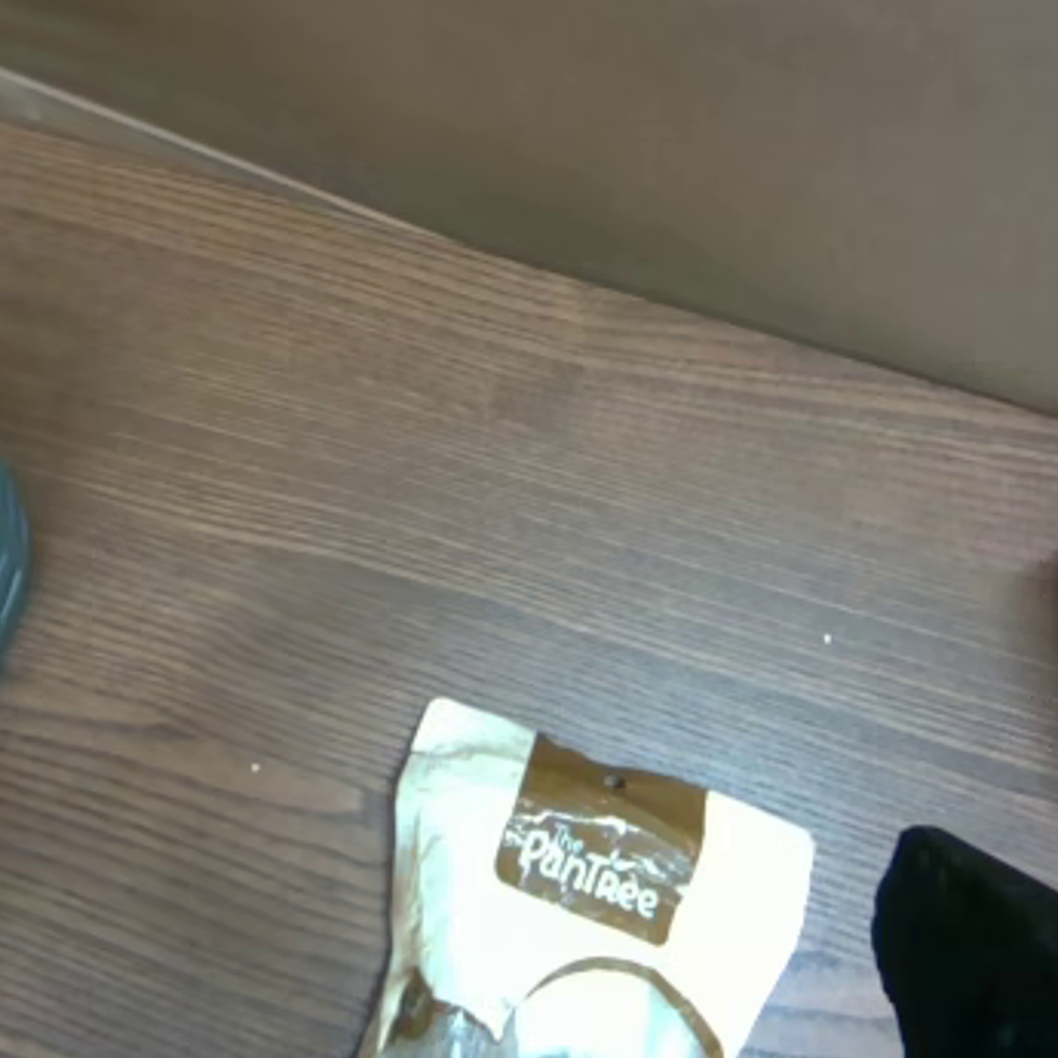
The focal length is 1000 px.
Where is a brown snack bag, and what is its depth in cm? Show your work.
Location: (602, 887)
Opposite edges: (396, 883), (794, 940)
Size in the image = √((794 − 396)² + (940 − 883)²) = 402 px
Actual size ≈ 14.7 cm
Distance from the camera = focal length × actual size ÷ size in the image = 1000 × 14.7 ÷ 402 = 36.6 cm
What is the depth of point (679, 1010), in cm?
34.7
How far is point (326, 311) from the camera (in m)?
0.468
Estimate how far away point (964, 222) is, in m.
0.385
